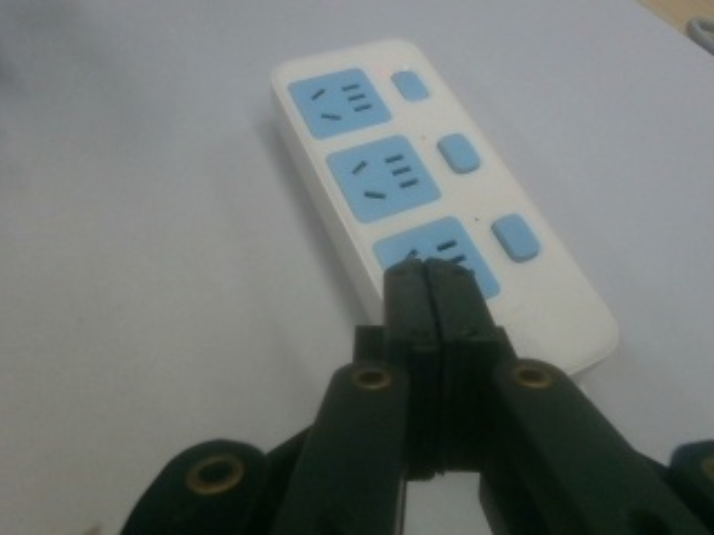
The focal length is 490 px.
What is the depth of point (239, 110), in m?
0.23
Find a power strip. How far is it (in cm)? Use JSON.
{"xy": [416, 192], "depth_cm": 18.1}
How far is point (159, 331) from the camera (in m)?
0.18
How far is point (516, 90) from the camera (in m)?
0.26
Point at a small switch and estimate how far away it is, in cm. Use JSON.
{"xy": [514, 235], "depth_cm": 17.3}
